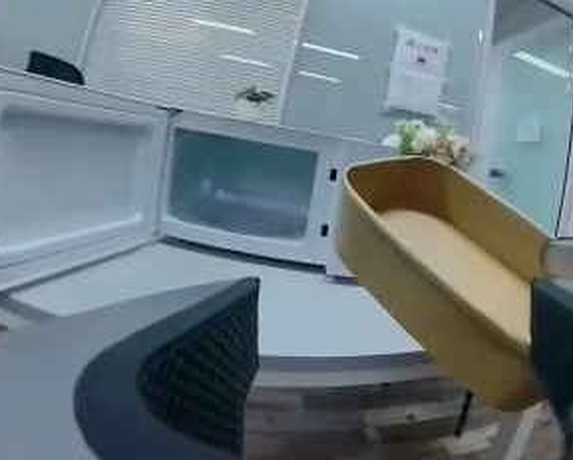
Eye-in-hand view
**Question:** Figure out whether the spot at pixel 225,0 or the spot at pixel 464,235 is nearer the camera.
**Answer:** The spot at pixel 464,235

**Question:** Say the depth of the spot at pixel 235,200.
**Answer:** 59 cm

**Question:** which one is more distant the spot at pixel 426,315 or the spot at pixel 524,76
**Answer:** The spot at pixel 524,76

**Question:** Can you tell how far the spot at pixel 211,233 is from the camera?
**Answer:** 60 cm

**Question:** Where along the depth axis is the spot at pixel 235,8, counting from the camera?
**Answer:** 127 cm

